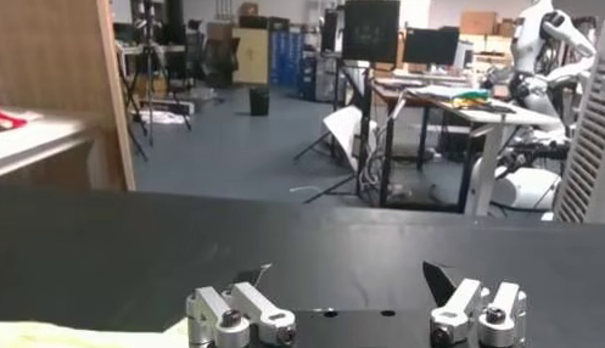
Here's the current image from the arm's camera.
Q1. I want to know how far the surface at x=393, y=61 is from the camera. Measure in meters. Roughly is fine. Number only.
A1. 2.1

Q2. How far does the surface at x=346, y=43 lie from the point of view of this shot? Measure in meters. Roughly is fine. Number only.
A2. 2.2

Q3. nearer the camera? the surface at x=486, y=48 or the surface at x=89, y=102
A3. surface at x=89, y=102

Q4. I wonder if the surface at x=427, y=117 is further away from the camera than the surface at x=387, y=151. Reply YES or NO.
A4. YES

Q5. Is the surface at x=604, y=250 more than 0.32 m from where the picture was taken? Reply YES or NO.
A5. YES

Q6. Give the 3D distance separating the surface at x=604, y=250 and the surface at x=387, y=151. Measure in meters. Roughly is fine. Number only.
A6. 1.8

